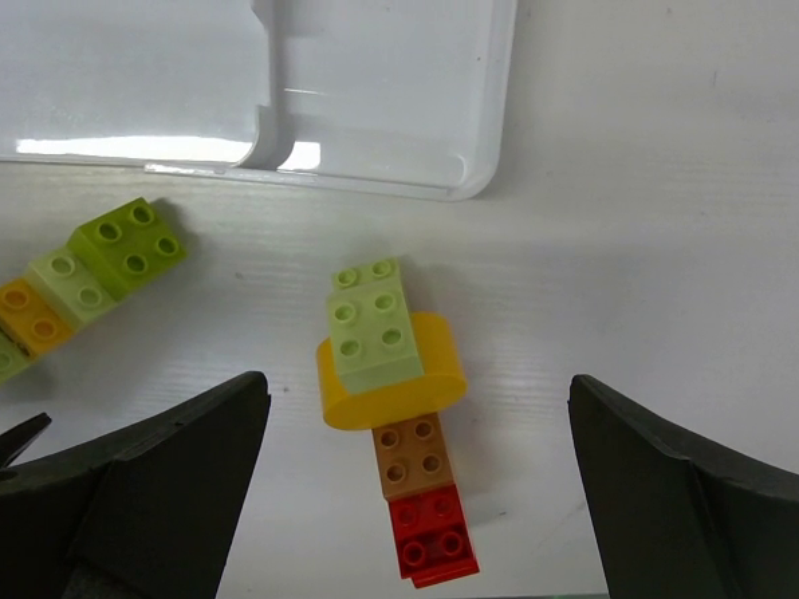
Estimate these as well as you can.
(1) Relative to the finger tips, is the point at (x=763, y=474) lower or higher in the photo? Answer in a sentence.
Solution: The point at (x=763, y=474) is lower in the photo.
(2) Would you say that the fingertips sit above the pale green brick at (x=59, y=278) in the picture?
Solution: No.
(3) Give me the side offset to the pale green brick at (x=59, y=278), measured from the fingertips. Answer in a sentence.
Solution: To line the gripper up with the pale green brick at (x=59, y=278), it needs to move 149 mm left.
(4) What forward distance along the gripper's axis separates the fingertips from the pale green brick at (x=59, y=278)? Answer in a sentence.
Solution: Only counting the approach direction, the pale green brick at (x=59, y=278) is forward of the fingertip plane by 67 mm.
